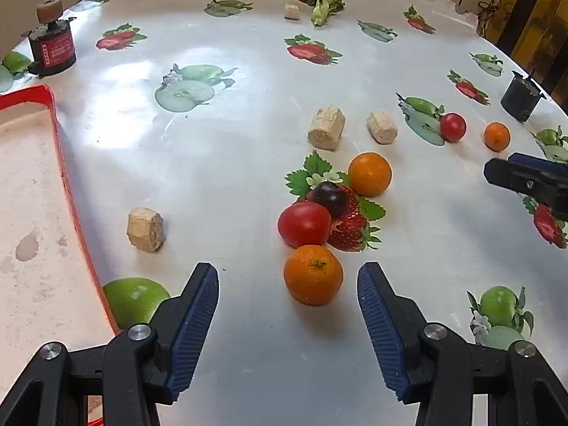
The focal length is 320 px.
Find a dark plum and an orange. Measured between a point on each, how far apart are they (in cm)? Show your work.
Dark plum: pixel (329, 198), depth ≈ 21.9 cm
Orange: pixel (312, 274), depth ≈ 17.3 cm
Gap in the image plane ≈ 4.3 cm
Depth gap = 21.9 - 17.3 = 4.6 cm
Total distance = √(gap in the image plane² + depth gap²) = √(4.3² + 4.6²) = 6.3 cm
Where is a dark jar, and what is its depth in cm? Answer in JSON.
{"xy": [52, 47], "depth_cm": 27.8}
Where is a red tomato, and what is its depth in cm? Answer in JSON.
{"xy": [304, 224], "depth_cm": 19.9}
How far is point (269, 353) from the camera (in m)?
0.166
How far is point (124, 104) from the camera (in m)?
0.282
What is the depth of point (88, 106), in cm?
27.3
